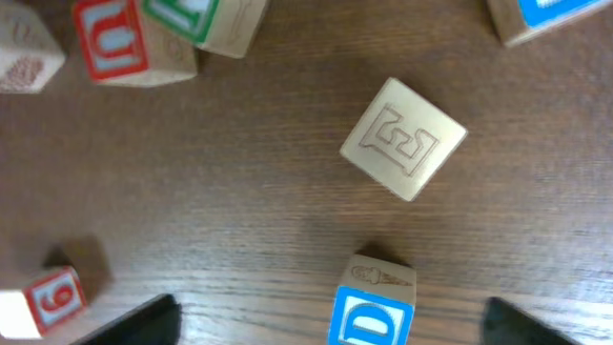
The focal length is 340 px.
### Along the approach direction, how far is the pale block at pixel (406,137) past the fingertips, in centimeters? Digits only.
3.8

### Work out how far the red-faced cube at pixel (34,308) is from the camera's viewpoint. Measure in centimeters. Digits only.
18.5

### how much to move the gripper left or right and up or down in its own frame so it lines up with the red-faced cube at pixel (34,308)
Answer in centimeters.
16.2 to the left, 6.6 down

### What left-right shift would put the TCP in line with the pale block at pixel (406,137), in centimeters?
2.5 to the right

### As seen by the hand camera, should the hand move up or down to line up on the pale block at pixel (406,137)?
up

